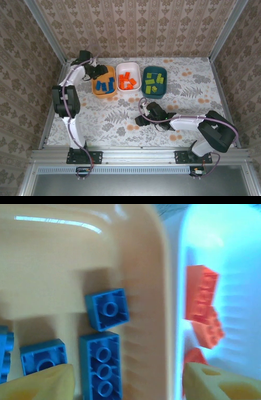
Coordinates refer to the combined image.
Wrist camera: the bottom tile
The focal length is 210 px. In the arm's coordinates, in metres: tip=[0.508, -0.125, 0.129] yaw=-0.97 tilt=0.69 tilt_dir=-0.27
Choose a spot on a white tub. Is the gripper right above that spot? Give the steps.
White tub: at (249, 276)
Where the gripper would land: (65, 334)
Error right in the picture ≈ 0.231 m
Error up in the picture ≈ 0.053 m
Picture right, in the arm's axes = (cos(yaw), sin(yaw)) = (cos(-0.97), sin(-0.97)) = (0.565, -0.825)
Picture up, in the arm's axes = (-sin(yaw), cos(yaw)) = (0.825, 0.565)
Move = error right × picture right + error up × picture up = 0.231 × (0.565, -0.825) + 0.053 × (0.825, 0.565) = (0.174, -0.161) m
Goal = tip + move = (0.508, -0.125) + (0.174, -0.161) = (0.682, -0.286) m
Distance to move = √(0.174² + (-0.161)²) = 0.237 m
Lined up (within 0.02 m)? 0.237 ≥ 0.02, so no
